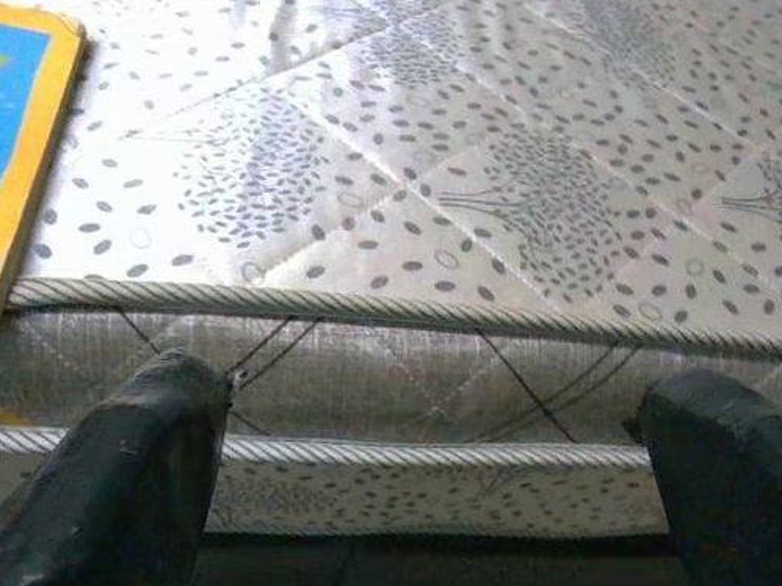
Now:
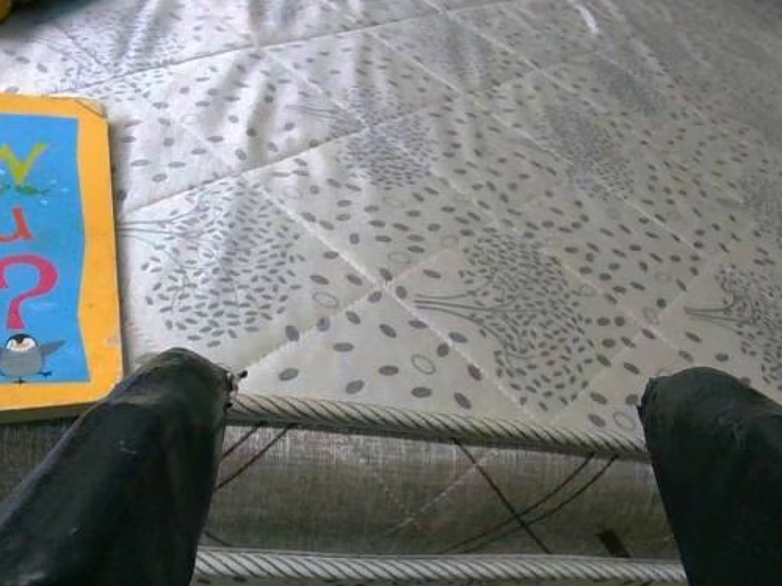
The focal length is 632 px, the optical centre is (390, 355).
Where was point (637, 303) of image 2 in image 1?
[670, 194]
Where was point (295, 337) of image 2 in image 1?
[321, 237]
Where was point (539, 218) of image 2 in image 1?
[570, 111]
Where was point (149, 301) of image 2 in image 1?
[181, 207]
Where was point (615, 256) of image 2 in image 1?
[649, 147]
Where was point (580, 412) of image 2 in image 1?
[605, 303]
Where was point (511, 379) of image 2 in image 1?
[535, 272]
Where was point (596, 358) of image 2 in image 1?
[623, 250]
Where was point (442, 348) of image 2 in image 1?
[466, 243]
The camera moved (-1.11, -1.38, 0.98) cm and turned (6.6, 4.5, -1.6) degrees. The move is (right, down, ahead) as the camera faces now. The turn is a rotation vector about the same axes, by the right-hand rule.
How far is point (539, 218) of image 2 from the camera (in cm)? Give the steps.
In image 1: (570, 111)
Lens distortion: small
Corrected for the turn = (570, 111) rotated by (-6.6, -4.5, 1.6) degrees = (517, 199)
Parallax in x = 517 - 539 = -22 px
Pixels from centre = 517 - 390 = 127 px
Depth = (focal length × move right - pixels from centre × move ahead) / parallax = (632 × (-1.11) - 127 × 0.98) / (-22) = (-701.52 - 124.46) / (-22) = -825.98 / (-22) = 37.5 cm
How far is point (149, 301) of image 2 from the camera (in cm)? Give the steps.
In image 1: (181, 207)
Lens distortion: small
Corrected for the turn = (181, 207) rotated by (-6.6, -4.5, 1.6) degrees = (133, 272)
Parallax in y = 272 - 301 = -29 px
Pixels from centre = 272 - 355 = -83 px
Depth = (focal length × move down - pixels from centre × move ahead) / parallax = (632 × (-1.38) - (-83) × 0.98) / (-29) = (-872.16 - (-81.34)) / (-29) = -790.82 / (-29) = 27.3 cm
